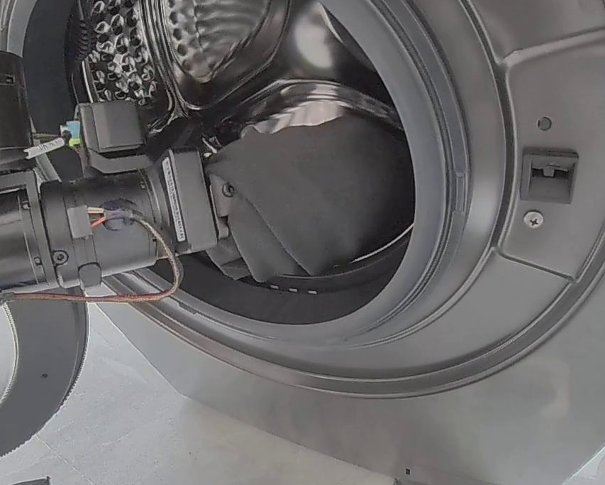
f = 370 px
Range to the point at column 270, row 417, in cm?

The camera is 48.3 centimetres from the point at column 270, row 417.

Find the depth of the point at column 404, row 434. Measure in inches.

It's 13.3 inches away.

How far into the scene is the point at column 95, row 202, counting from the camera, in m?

Roughly 0.168 metres from the viewpoint.

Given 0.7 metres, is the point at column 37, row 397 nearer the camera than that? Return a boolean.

true

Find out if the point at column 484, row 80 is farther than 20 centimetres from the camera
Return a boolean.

false

